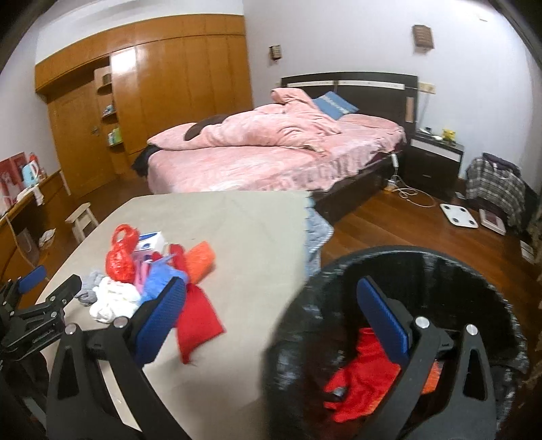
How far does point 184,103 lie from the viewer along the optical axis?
2621 millimetres

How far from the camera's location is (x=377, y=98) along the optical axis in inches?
65.04

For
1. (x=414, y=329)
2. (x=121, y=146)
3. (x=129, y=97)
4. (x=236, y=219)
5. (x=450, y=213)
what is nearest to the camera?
(x=414, y=329)

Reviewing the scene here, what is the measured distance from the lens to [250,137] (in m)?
1.087

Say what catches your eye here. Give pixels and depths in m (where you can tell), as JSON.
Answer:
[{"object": "plaid bag", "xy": [494, 186]}, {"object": "black-lined bin", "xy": [474, 287]}, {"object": "white scale", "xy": [458, 215]}, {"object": "red cloth", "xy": [196, 325], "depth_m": 0.204}]

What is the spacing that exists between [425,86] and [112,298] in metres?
2.382

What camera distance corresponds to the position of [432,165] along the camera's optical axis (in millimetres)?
1282

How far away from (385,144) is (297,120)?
30.32 inches

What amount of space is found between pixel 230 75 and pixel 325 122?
262.0 centimetres

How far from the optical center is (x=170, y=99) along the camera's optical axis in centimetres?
245.8

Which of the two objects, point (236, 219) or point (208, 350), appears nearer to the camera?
point (208, 350)

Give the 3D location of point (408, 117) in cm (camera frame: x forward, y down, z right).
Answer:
(149.5, -100.5, 131.1)

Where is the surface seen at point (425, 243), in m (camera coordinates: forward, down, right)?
(0.973, 0.125, 0.904)

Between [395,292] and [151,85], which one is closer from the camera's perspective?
[395,292]

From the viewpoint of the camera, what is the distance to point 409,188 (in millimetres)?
1513

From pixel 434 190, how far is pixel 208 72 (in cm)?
344.5

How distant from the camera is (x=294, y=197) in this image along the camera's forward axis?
0.478m

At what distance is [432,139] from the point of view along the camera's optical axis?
48.01 inches
